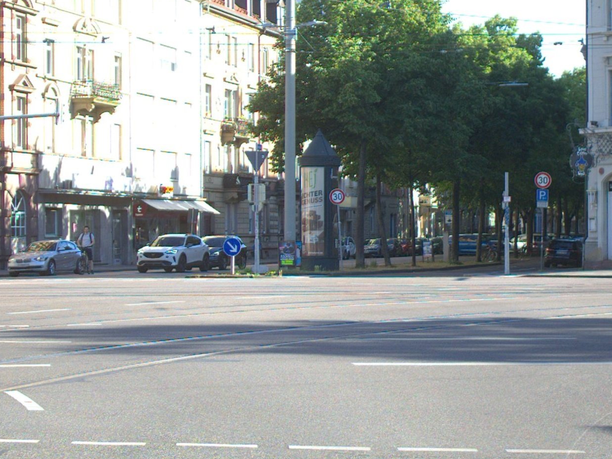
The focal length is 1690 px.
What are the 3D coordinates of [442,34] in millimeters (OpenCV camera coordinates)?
(5622, -7967, 69828)

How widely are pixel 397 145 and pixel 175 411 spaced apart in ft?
205

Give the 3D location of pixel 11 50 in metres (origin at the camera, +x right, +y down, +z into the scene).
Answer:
(-12.73, -7.70, 73.06)

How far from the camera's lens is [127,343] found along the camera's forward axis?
19.6 meters

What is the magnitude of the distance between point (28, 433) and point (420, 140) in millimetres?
61834

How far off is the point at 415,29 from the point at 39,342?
5028 cm

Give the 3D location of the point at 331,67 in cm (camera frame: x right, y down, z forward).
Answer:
(103, -637, 6699)

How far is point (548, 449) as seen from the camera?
1120 centimetres

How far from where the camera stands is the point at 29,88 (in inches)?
2919

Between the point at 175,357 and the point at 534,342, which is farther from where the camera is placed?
the point at 534,342

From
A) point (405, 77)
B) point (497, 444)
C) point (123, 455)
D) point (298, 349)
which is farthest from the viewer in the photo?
point (405, 77)

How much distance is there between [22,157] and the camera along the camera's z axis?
73.6 metres

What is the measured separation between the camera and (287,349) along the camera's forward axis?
61.4 ft

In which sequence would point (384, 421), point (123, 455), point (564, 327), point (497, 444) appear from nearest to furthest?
point (123, 455), point (497, 444), point (384, 421), point (564, 327)

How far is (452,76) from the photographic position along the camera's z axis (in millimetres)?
69731

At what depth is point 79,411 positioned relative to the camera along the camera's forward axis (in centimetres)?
1262

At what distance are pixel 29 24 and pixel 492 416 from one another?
6401 centimetres

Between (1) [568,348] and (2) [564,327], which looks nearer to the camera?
(1) [568,348]

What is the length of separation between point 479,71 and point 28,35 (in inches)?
787

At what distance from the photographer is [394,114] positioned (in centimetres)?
6857

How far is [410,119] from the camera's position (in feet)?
238

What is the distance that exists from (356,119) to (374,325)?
148 ft
